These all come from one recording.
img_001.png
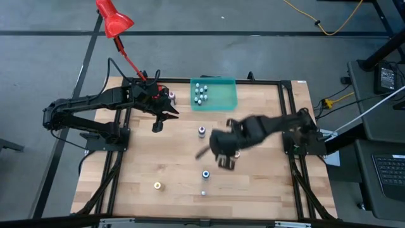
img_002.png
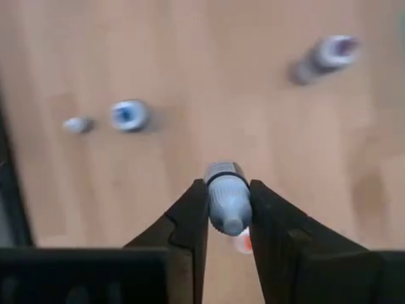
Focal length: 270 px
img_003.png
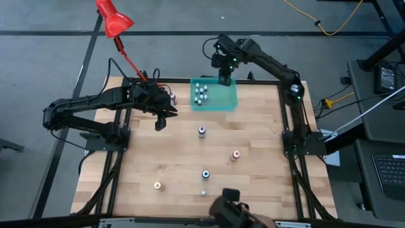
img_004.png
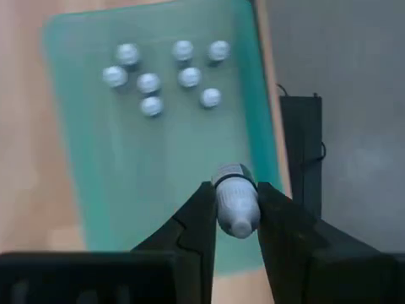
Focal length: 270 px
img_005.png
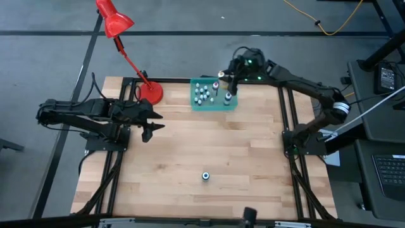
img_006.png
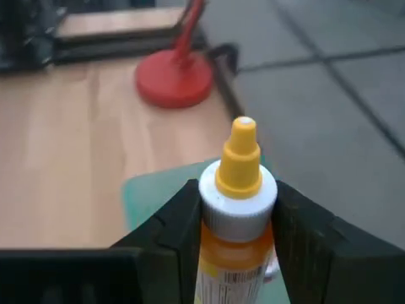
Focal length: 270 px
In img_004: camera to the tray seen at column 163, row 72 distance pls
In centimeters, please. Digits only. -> 30.3
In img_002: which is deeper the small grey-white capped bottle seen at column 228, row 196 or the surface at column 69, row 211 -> surface at column 69, row 211
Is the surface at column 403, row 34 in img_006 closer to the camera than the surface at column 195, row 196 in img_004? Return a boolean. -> False
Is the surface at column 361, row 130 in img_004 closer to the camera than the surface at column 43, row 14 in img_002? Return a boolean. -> False
